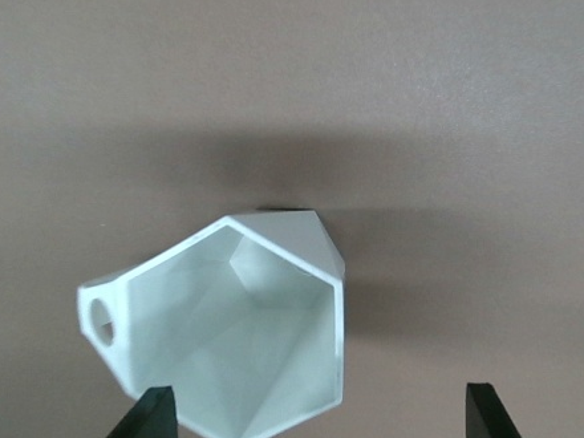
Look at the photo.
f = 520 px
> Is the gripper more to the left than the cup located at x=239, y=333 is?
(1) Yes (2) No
2
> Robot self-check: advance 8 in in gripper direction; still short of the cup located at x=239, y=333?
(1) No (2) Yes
1
